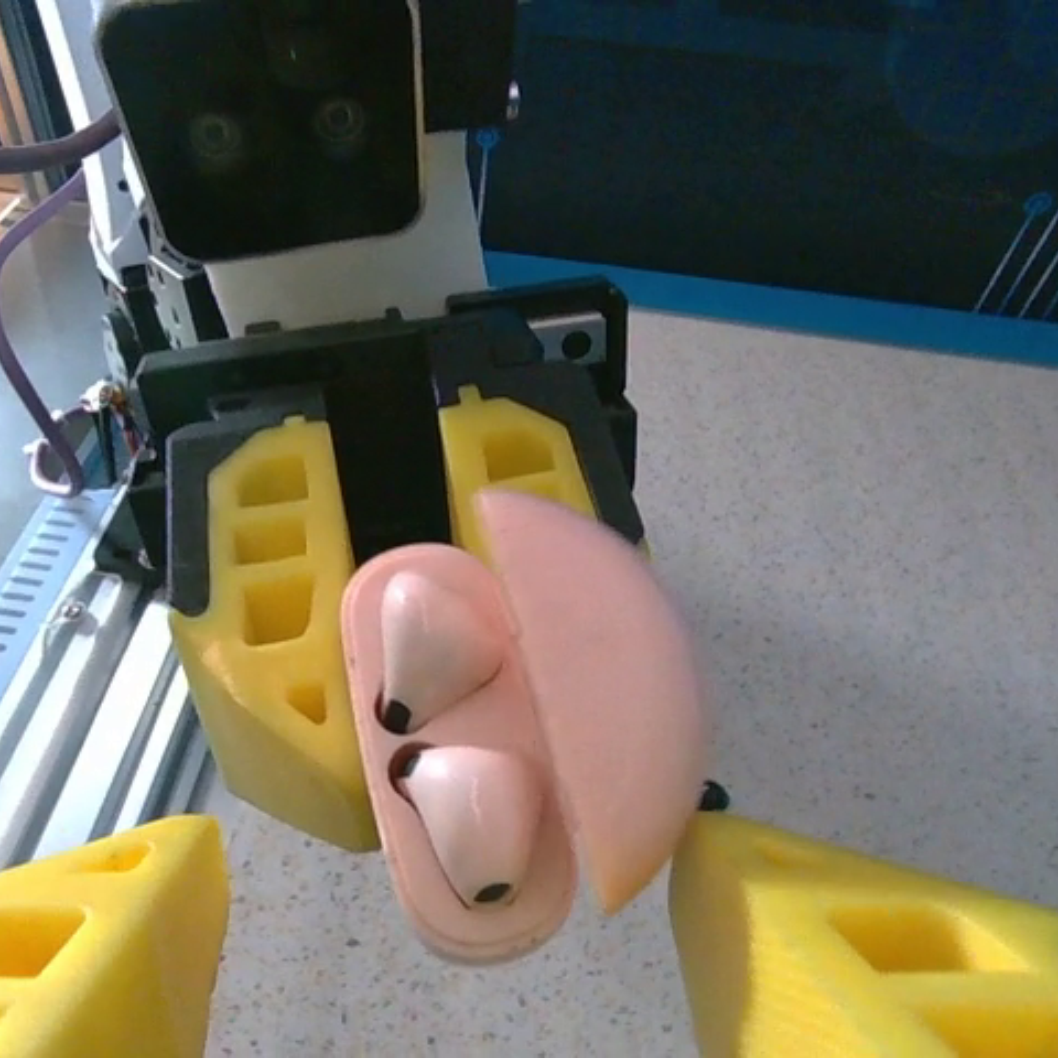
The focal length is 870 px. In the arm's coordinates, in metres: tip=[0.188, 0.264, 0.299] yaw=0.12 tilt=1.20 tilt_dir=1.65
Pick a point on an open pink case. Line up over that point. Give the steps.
Open pink case: pixel (483, 922)
Going straight down, the gripper lands at: (445, 858)
Gap right in the image ≈ 0.004 m
Gap up in the image ≈ -0.007 m
Image right, in the arm's axes = (cos(yaw), sin(yaw)) = (cos(0.12), sin(0.12)) = (0.993, 0.120)
Image up, in the arm's axes = (-sin(yaw), cos(yaw)) = (-0.120, 0.993)
Move = gap right × image right + gap up × image up = 0.004 × (0.993, 0.120) + (-0.007) × (-0.120, 0.993) = (0.005, -0.006) m
Goal = tip + move = (0.188, 0.264) + (0.005, -0.006) = (0.193, 0.258) m
Length of the move = √(0.005² + (-0.006)²) = 0.008 m
Lined up already (within 0.02 m)? 0.008 < 0.02, so yes
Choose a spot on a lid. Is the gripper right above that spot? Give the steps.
Lid: pixel (598, 706)
Going straight down, the gripper lands at: (445, 858)
Gap right in the image ≈ 0.014 m
Gap up in the image ≈ 0.008 m
Image right, in the arm's axes = (cos(yaw), sin(yaw)) = (cos(0.12), sin(0.12)) = (0.993, 0.120)
Image up, in the arm's axes = (-sin(yaw), cos(yaw)) = (-0.120, 0.993)
Move = gap right × image right + gap up × image up = 0.014 × (0.993, 0.120) + 0.008 × (-0.120, 0.993) = (0.013, 0.010) m
Goal = tip + move = (0.188, 0.264) + (0.013, 0.010) = (0.201, 0.274) m
Length of the move = √(0.013² + 0.010²) = 0.016 m
Lined up (within 0.02 m)? 0.016 < 0.02, so yes
